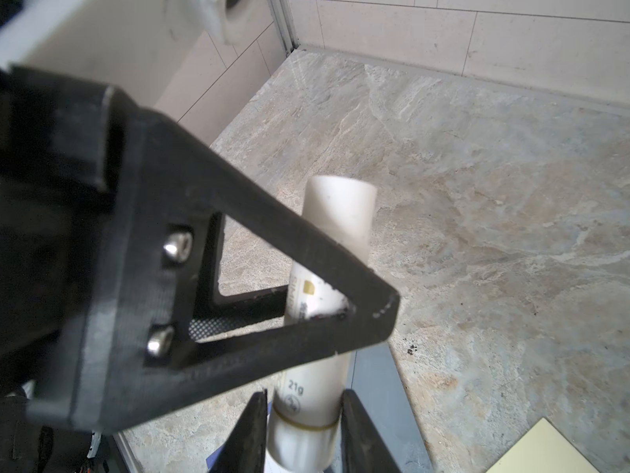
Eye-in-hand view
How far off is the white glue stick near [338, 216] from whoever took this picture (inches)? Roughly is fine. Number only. 3
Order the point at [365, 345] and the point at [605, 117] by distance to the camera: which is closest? point at [365, 345]
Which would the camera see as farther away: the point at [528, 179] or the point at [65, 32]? point at [528, 179]
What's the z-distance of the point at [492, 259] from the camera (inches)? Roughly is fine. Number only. 13
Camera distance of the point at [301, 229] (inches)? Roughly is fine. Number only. 3
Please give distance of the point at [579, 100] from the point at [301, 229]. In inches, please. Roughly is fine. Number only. 20
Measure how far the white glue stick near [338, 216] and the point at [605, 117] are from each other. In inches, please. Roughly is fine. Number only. 19
